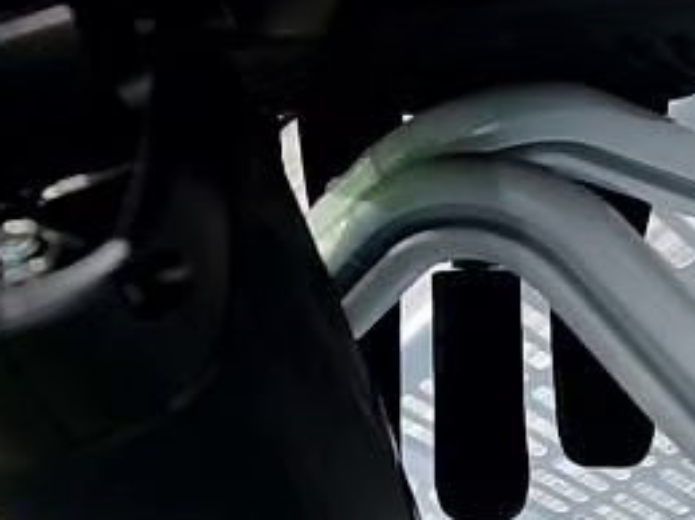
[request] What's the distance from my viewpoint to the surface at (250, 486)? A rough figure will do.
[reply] About 6 centimetres from the camera.
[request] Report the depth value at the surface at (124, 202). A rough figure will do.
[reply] Estimated at 6 centimetres.
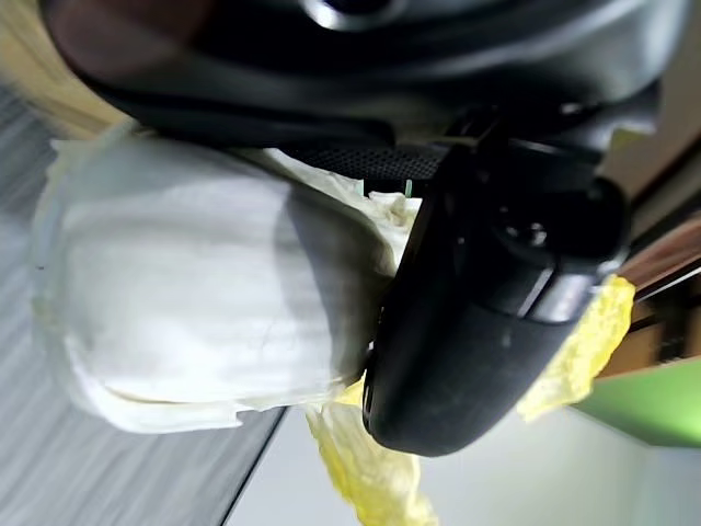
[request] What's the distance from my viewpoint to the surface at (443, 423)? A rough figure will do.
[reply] About 8 centimetres from the camera.
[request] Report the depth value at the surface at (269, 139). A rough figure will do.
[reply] Estimated at 7 centimetres.
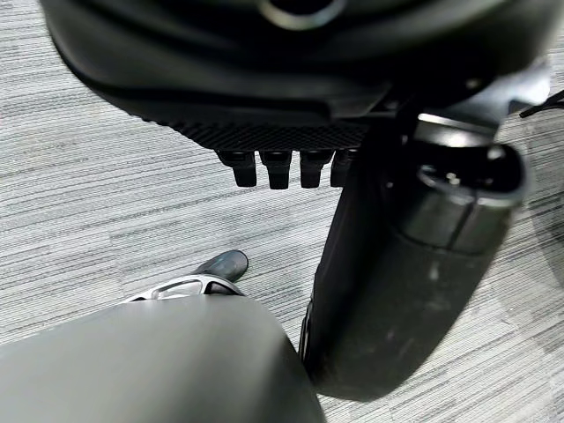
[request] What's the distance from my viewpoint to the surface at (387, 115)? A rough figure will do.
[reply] About 5 centimetres from the camera.
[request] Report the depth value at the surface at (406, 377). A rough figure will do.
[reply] Estimated at 7 centimetres.
